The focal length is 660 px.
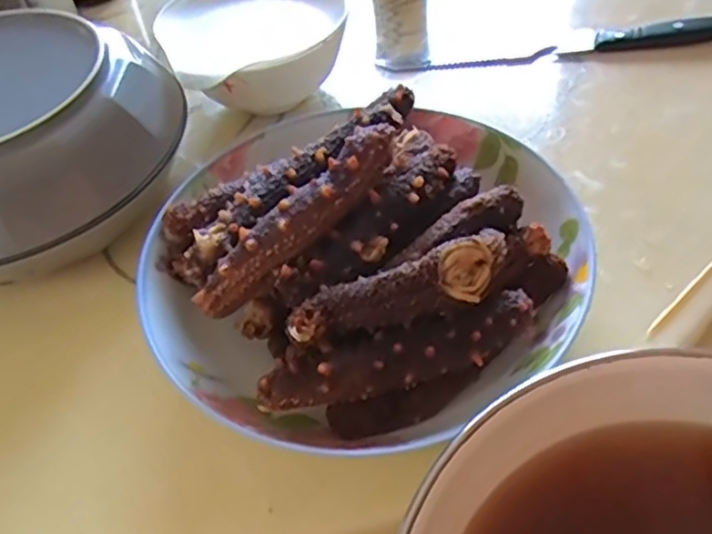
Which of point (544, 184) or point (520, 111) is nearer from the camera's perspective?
point (544, 184)

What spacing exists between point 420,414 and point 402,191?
90mm

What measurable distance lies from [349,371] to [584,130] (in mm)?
229

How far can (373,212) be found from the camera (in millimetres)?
269

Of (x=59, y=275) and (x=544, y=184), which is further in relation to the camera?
(x=59, y=275)

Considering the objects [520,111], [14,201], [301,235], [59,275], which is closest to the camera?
[301,235]

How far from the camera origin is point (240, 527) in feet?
0.842

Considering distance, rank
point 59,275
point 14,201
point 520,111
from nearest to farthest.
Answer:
point 14,201, point 59,275, point 520,111

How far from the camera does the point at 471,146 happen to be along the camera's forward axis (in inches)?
13.47

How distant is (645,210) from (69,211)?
0.944 feet

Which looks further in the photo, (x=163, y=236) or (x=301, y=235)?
(x=163, y=236)

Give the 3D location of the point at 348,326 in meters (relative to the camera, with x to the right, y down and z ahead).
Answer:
(-0.003, 0.022, 0.248)

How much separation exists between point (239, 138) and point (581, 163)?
0.673ft

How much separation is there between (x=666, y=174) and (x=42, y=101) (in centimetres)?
32.9

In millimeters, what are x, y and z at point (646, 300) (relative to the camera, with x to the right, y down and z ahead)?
(134, 15, 307)

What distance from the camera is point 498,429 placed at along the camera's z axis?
0.750 ft

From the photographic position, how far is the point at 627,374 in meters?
0.242

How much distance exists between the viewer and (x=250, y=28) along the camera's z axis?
381 mm

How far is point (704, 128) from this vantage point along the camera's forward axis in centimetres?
37.3

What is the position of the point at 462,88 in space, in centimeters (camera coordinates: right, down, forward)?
(6.7, -11.3, 42.1)

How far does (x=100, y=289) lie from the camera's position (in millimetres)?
343

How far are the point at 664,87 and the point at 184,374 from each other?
32.2cm

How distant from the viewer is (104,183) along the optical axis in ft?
1.065
